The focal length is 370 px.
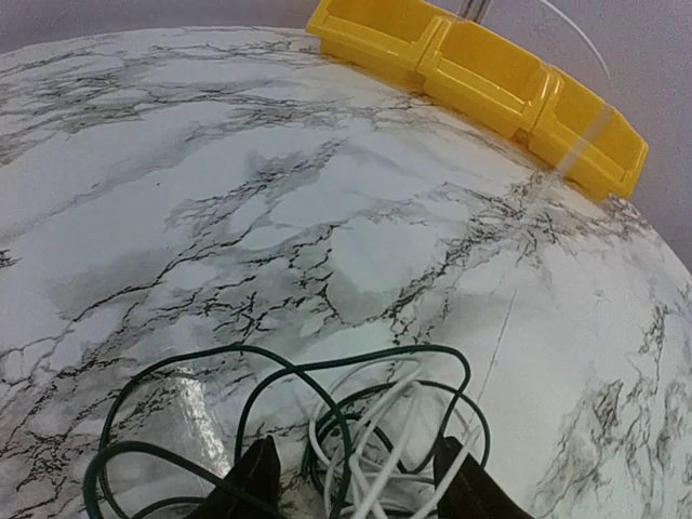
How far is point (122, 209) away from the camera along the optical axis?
0.467 ft

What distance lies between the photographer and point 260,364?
11.9 cm

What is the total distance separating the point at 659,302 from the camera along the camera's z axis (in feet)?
0.764

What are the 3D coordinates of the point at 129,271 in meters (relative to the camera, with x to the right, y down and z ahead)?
(-0.088, 0.002, 0.125)

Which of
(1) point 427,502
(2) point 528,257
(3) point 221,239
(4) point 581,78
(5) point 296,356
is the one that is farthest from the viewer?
(4) point 581,78

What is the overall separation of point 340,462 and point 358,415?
1.8 cm

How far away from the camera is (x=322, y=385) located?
121 millimetres

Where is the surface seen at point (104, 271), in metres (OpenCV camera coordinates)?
(-0.098, 0.002, 0.121)

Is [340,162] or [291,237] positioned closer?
[291,237]

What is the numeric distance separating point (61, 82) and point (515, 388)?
1.181 ft

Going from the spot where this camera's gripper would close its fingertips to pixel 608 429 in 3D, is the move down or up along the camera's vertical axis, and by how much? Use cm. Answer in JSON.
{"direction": "down", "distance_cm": 2.8}

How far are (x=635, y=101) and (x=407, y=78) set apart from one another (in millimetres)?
336

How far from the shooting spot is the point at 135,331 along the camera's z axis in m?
0.111

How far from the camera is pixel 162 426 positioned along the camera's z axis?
3.74 inches

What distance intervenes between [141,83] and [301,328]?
0.226 m

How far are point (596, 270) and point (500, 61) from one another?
315mm

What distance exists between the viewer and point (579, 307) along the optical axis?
191mm

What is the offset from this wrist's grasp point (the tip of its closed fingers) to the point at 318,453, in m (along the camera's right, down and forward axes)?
(-0.012, 0.006, 0.011)

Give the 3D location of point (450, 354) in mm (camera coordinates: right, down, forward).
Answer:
(40, 36, 144)

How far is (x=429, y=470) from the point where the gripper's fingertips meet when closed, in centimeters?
3.4

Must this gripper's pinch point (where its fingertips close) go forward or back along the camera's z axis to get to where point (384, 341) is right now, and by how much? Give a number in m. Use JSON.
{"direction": "forward", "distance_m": 0.047}

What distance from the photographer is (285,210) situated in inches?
6.71

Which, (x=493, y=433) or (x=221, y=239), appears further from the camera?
(x=221, y=239)

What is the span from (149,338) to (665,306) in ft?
1.184

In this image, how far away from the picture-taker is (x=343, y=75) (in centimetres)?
31.0

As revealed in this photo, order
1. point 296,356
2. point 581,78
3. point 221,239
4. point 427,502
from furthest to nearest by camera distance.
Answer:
point 581,78 > point 221,239 > point 296,356 > point 427,502

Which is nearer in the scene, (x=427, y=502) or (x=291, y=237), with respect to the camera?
(x=427, y=502)
